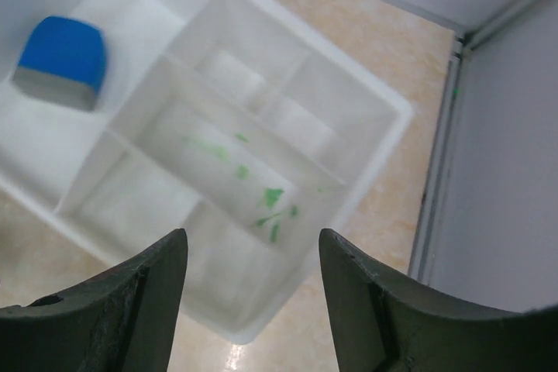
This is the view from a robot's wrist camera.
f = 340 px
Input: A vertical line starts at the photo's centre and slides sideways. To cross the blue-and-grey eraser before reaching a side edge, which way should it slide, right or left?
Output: left
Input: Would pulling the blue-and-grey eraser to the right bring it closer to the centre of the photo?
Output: yes
